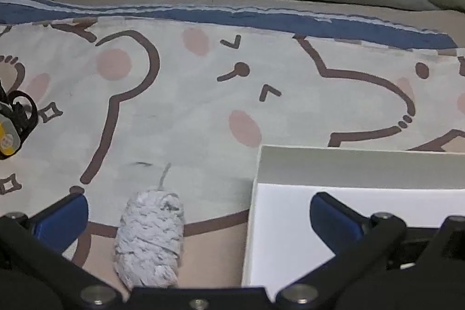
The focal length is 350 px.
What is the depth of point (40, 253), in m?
0.066
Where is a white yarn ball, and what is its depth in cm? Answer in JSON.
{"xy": [151, 247], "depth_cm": 22.2}
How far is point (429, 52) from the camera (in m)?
0.399
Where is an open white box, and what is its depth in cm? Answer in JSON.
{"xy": [393, 164], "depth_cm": 26.0}
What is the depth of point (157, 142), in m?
0.332
